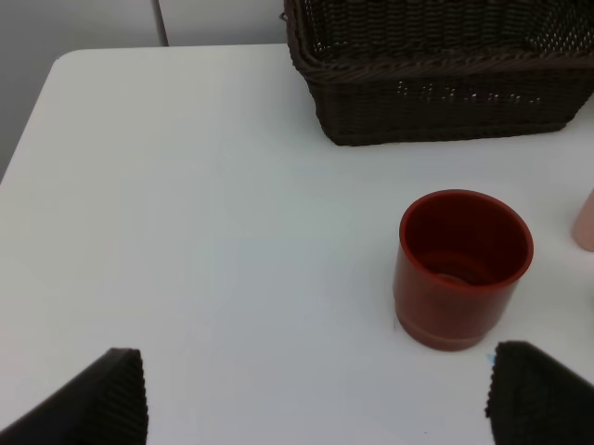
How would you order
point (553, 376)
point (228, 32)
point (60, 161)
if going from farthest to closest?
point (228, 32)
point (60, 161)
point (553, 376)

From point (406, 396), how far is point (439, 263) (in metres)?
0.11

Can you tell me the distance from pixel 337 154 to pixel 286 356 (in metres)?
0.22

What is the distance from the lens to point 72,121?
571 millimetres

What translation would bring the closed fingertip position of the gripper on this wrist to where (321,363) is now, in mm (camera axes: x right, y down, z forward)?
(10, 68, 278)

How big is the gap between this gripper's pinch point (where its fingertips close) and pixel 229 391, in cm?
28.3

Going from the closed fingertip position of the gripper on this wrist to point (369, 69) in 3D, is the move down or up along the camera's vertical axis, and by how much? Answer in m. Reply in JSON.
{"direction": "up", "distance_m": 0.156}

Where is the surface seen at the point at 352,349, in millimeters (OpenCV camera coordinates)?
(36, 89, 408)

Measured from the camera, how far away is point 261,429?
0.37 m

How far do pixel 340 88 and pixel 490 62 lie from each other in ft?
0.40

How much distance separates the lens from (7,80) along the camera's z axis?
2.339 feet

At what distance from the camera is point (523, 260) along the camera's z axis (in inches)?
13.98

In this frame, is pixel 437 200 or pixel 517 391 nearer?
pixel 517 391

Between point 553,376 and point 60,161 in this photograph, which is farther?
point 60,161

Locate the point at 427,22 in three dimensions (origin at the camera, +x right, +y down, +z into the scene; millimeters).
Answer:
(134, -221, 612)

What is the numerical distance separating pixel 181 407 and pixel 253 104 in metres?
0.33

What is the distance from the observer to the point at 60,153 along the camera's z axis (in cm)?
54.1

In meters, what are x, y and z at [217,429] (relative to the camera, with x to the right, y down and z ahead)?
(-0.056, 0.133, 0.372)

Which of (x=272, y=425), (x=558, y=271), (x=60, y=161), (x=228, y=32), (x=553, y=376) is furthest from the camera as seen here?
(x=228, y=32)

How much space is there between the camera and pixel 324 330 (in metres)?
0.42

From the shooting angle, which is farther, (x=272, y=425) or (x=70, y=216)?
(x=70, y=216)

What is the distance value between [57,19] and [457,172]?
485 millimetres

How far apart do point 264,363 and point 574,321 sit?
0.755 ft

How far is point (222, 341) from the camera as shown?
0.41m

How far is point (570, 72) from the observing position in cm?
47.0

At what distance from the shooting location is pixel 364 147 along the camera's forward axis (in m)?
0.55

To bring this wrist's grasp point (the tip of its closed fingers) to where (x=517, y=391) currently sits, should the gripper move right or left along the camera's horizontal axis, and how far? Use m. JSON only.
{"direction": "right", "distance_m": 0.038}
